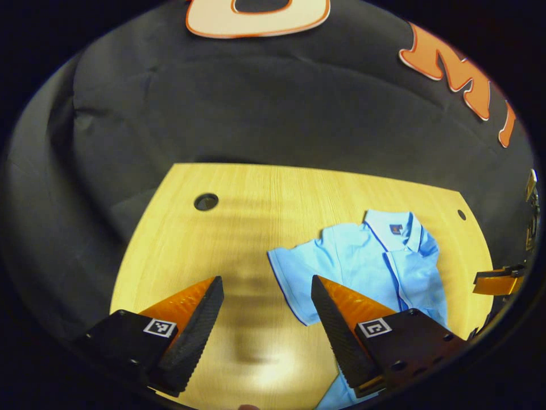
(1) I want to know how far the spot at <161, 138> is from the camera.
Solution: Maybe 363 mm.
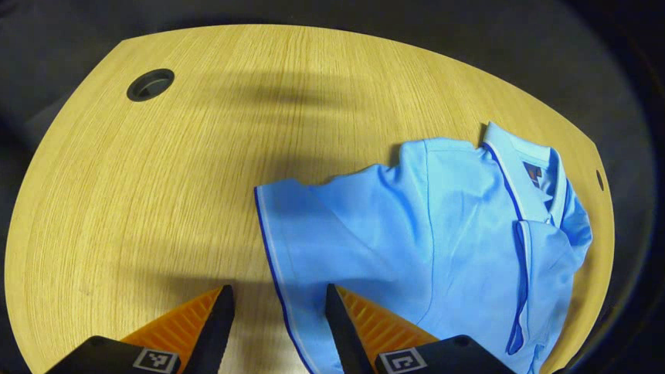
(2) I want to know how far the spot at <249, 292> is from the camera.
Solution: Maybe 136 mm.
